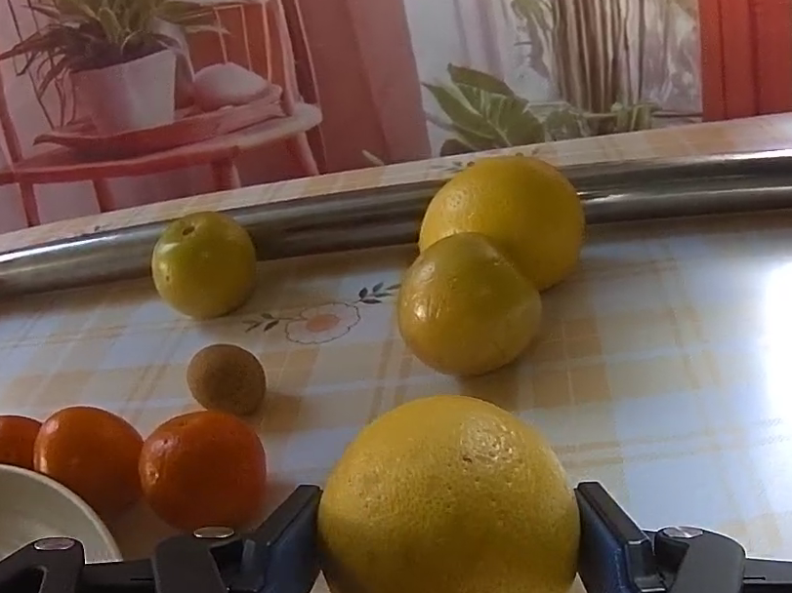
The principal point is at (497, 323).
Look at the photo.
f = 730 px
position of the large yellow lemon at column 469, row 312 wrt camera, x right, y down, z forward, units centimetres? (0.6, -0.5, 22.5)
